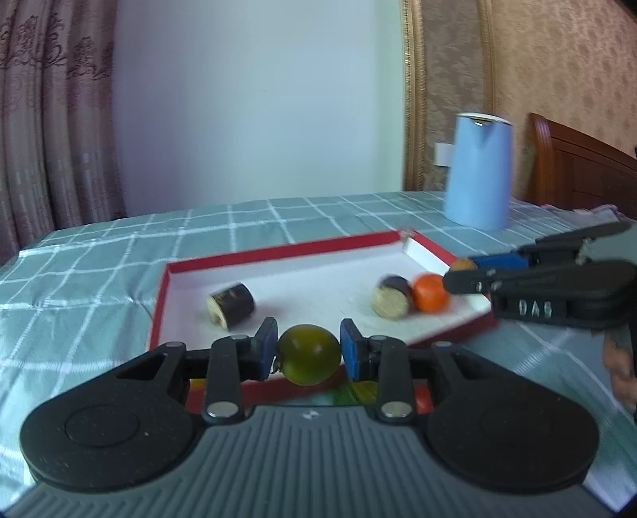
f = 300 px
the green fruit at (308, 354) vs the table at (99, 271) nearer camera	the green fruit
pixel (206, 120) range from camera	1.060 m
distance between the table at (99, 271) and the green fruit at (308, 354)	0.377 m
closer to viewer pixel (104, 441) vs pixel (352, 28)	pixel (104, 441)
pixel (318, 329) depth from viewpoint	0.146 m
